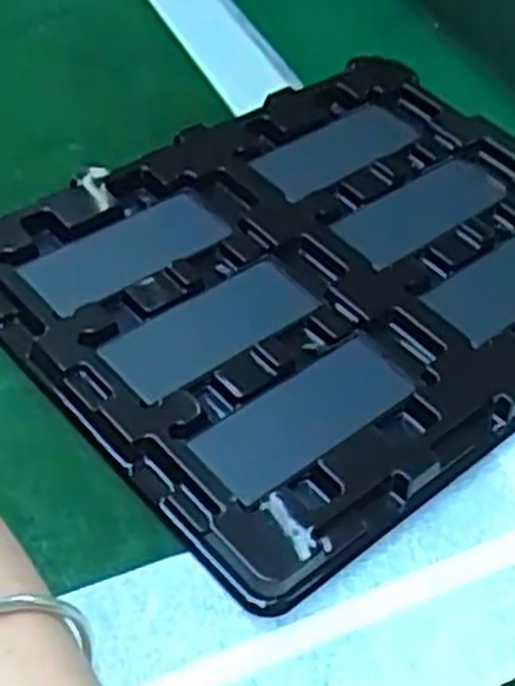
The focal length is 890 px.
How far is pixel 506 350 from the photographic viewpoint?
376 mm

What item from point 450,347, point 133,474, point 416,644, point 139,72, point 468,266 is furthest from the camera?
point 139,72

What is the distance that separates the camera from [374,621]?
0.996ft

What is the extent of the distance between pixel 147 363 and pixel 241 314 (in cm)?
4.8

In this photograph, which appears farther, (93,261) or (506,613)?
(93,261)

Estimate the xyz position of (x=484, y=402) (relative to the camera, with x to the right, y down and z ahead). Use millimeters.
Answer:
(91, 24, 354)

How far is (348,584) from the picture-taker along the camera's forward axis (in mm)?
313

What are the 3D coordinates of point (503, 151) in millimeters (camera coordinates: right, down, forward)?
(128, -99, 469)

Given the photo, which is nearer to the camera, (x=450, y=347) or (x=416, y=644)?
(x=416, y=644)

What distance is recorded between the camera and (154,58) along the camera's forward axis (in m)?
0.566

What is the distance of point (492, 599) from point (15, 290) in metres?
0.223

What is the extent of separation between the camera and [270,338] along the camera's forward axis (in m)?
0.369

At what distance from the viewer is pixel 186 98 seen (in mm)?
530

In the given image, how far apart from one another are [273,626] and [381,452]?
0.078 metres

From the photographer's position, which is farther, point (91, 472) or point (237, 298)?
point (237, 298)

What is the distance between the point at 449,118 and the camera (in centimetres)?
47.6

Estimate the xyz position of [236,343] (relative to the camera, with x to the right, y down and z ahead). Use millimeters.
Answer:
(-9, 1, 370)

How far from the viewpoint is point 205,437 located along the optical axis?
0.335 meters

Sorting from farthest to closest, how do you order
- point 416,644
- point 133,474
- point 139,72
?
point 139,72
point 133,474
point 416,644

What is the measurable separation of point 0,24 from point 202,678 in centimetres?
43.1

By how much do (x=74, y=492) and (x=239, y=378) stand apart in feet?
0.263

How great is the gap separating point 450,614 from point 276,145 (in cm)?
25.5

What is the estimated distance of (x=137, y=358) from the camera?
357mm
